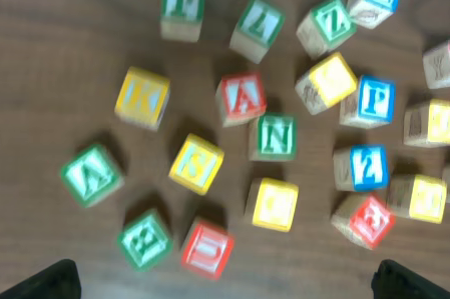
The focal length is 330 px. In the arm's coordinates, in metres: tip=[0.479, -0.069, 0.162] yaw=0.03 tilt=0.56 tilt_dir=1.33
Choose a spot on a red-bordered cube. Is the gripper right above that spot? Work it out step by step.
Red-bordered cube: at (208, 240)
Where the gripper would land: (189, 225)
Offset right in the image ≈ 0.013 m
Offset up in the image ≈ -0.008 m
Image right, in the arm's axes = (cos(yaw), sin(yaw)) = (cos(0.03), sin(0.03)) = (1.000, 0.030)
Image up, in the arm's axes = (-sin(yaw), cos(yaw)) = (-0.030, 1.000)
Move = offset right * image right + offset up * image up = 0.013 * (1.000, 0.030) + (-0.008) * (-0.030, 1.000) = (0.013, -0.008) m
Goal = tip + move = (0.479, -0.069) + (0.013, -0.008) = (0.492, -0.077) m
Distance to move = sqrt(0.013^2 + (-0.008)^2) = 0.015 m
Lined up (within 0.02 m)? 0.015 < 0.02, so yes
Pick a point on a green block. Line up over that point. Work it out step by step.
Green block: at (144, 240)
Where the gripper would land: (189, 225)
Offset right in the image ≈ -0.031 m
Offset up in the image ≈ -0.008 m
Image right, in the arm's axes = (cos(yaw), sin(yaw)) = (cos(0.03), sin(0.03)) = (1.000, 0.030)
Image up, in the arm's axes = (-sin(yaw), cos(yaw)) = (-0.030, 1.000)
Move = offset right * image right + offset up * image up = -0.031 * (1.000, 0.030) + (-0.008) * (-0.030, 1.000) = (-0.031, -0.009) m
Goal = tip + move = (0.479, -0.069) + (-0.031, -0.009) = (0.448, -0.078) m
Distance to move = sqrt((-0.031)^2 + (-0.009)^2) = 0.032 m
Lined up to begin with (within 0.02 m)? 0.032 >= 0.02, so no
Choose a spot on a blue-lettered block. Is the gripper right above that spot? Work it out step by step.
Blue-lettered block: at (367, 107)
Where the gripper would land: (189, 225)
Offset right in the image ≈ 0.136 m
Offset up in the image ≈ 0.093 m
Image right, in the arm's axes = (cos(yaw), sin(yaw)) = (cos(0.03), sin(0.03)) = (1.000, 0.030)
Image up, in the arm's axes = (-sin(yaw), cos(yaw)) = (-0.030, 1.000)
Move = offset right * image right + offset up * image up = 0.136 * (1.000, 0.030) + 0.093 * (-0.030, 1.000) = (0.133, 0.097) m
Goal = tip + move = (0.479, -0.069) + (0.133, 0.097) = (0.612, 0.028) m
Distance to move = sqrt(0.133^2 + 0.097^2) = 0.165 m
Lined up (within 0.02 m)? 0.165 >= 0.02, so no
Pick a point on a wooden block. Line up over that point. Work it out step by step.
Wooden block: at (199, 157)
Where the gripper would land: (189, 225)
Offset right in the image ≈ 0.006 m
Offset up in the image ≈ 0.051 m
Image right, in the arm's axes = (cos(yaw), sin(yaw)) = (cos(0.03), sin(0.03)) = (1.000, 0.030)
Image up, in the arm's axes = (-sin(yaw), cos(yaw)) = (-0.030, 1.000)
Move = offset right * image right + offset up * image up = 0.006 * (1.000, 0.030) + 0.051 * (-0.030, 1.000) = (0.004, 0.051) m
Goal = tip + move = (0.479, -0.069) + (0.004, 0.051) = (0.483, -0.018) m
Distance to move = sqrt(0.004^2 + 0.051^2) = 0.051 m
Lined up to begin with (within 0.02 m)? 0.051 >= 0.02, so no
